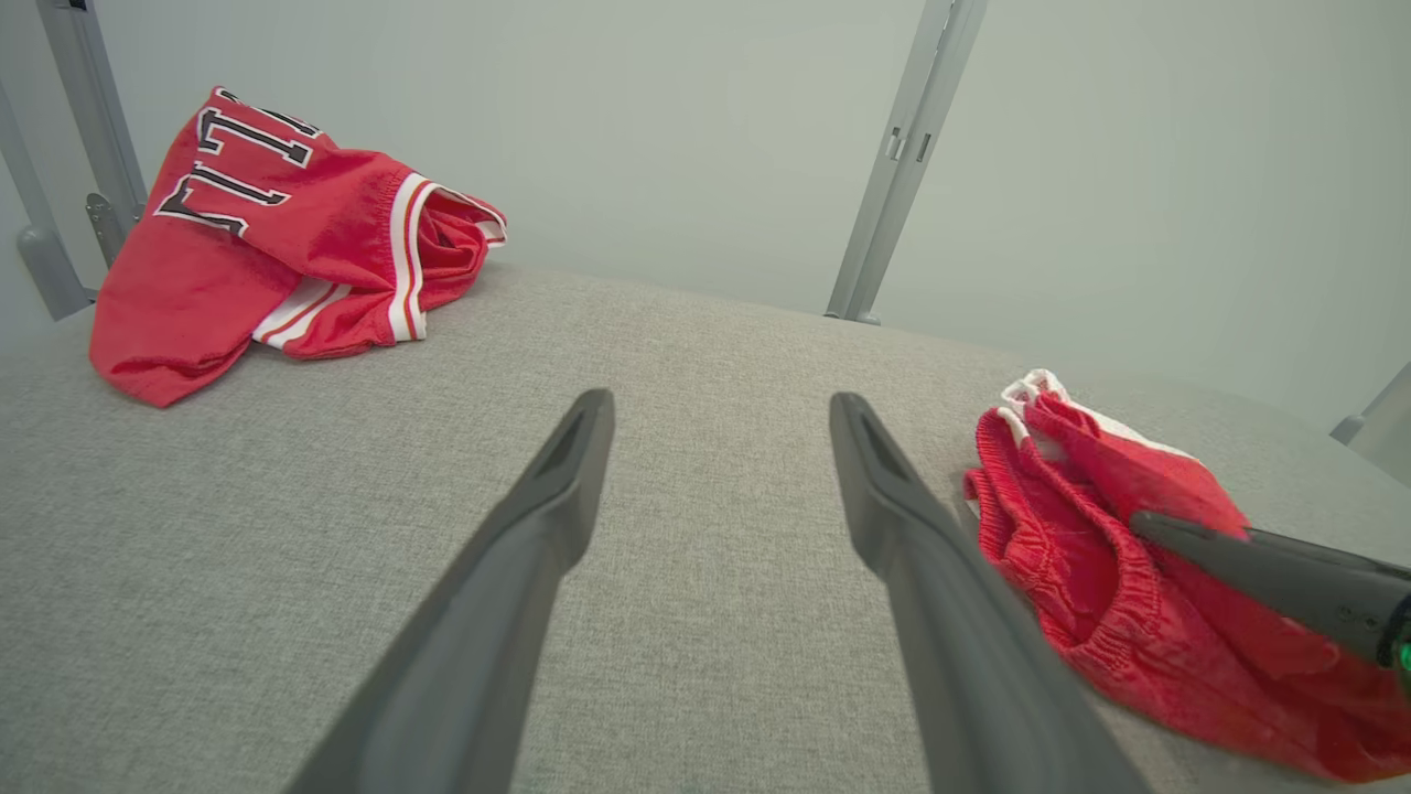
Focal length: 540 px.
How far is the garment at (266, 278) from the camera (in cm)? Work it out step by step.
Actual size ≈ 16.3 cm
Opposite edges: (142, 219), (397, 341)
Apparent size = √((397 − 142)² + (341 − 219)²) = 283 px
Depth = focal length × actual size / apparent size = 540 × 16.3 / 283 = 31.1 cm
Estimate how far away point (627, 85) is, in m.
0.646
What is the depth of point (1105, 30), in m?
0.622
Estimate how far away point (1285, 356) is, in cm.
86.0
